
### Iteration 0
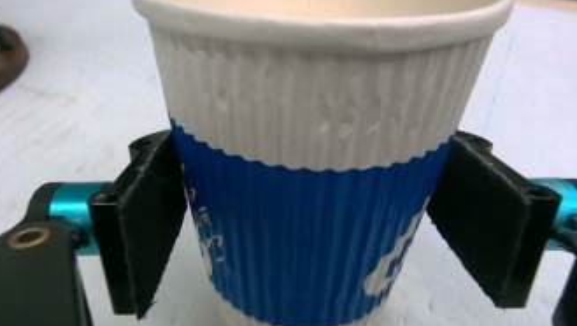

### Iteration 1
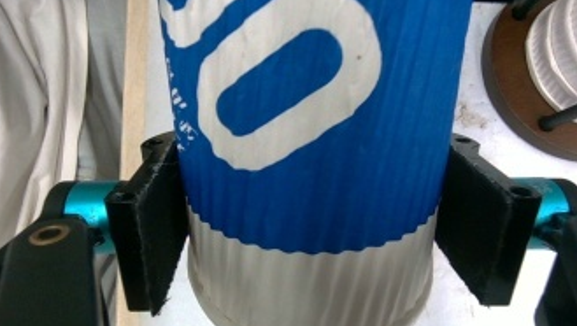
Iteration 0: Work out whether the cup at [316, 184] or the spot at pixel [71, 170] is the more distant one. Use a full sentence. From the camera's viewpoint, the farther of the cup at [316, 184] and the spot at pixel [71, 170] is the spot at pixel [71, 170].
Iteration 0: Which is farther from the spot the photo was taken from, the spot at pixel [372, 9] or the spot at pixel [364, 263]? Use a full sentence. Between the spot at pixel [372, 9] and the spot at pixel [364, 263], the more distant from the lens is the spot at pixel [372, 9].
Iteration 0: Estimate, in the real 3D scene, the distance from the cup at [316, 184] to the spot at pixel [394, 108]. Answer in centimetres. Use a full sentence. The cup at [316, 184] and the spot at pixel [394, 108] sit about 1.8 centimetres from each other.
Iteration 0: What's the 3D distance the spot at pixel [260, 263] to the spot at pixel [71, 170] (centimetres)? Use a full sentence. The spot at pixel [71, 170] lies at a distance from the spot at pixel [260, 263] of about 13.9 centimetres.
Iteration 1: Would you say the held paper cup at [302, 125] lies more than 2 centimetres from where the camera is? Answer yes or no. yes
